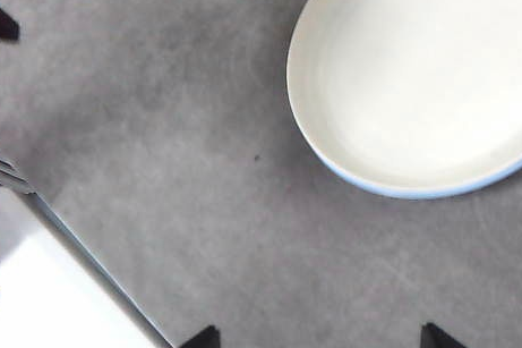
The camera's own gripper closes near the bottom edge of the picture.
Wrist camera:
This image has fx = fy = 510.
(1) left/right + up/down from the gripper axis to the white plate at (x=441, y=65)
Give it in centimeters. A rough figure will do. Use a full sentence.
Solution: Aligning the claw with the white plate at (x=441, y=65) in gripper coordinates takes 9 centimeters right and 4 centimeters up.
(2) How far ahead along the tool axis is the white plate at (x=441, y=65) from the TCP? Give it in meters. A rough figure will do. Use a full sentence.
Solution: To be level with the white plate at (x=441, y=65), the gripper must still advance 0.27 meters.
